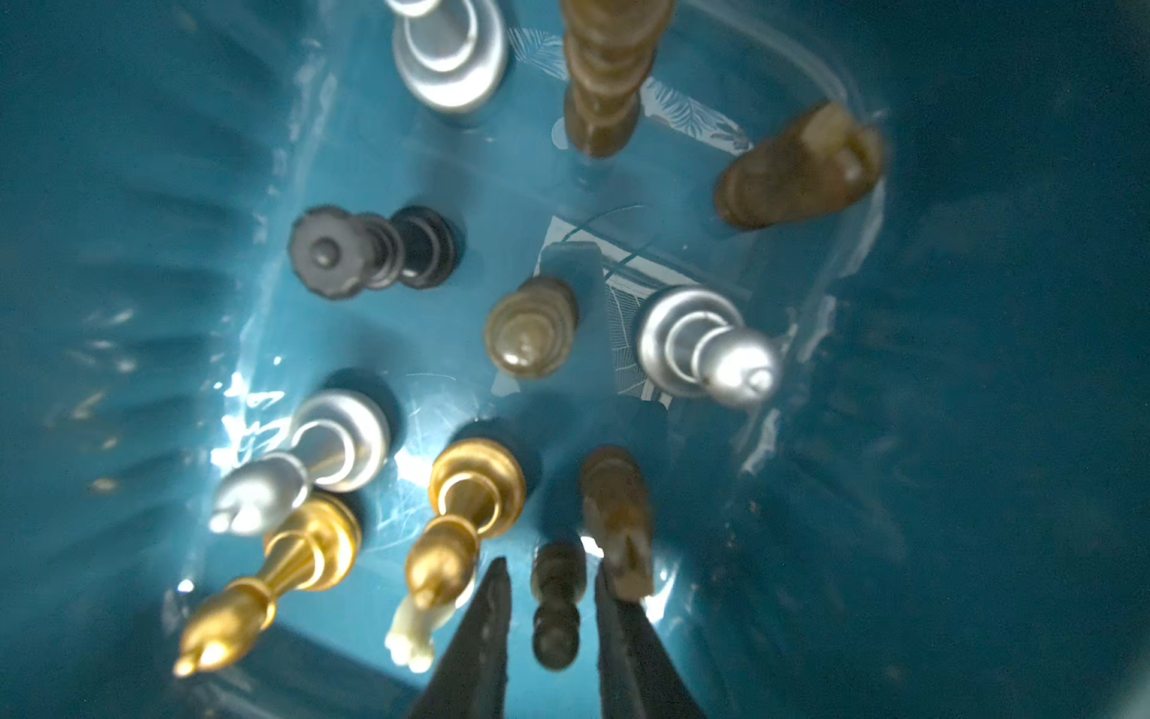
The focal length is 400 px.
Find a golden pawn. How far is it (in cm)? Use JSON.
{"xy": [477, 492], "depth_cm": 9.4}
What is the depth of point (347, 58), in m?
0.095
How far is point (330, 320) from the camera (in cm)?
10.5
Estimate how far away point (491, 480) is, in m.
0.096
